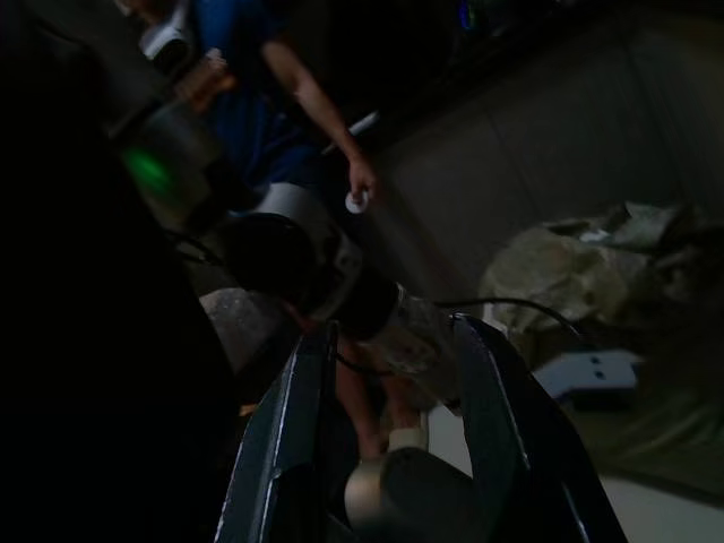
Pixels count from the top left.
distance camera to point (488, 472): 3.1 inches
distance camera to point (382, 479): 14.3 inches
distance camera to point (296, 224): 11.4 inches
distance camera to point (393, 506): 14.0 inches
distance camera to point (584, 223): 36.2 inches
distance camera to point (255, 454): 2.9 inches
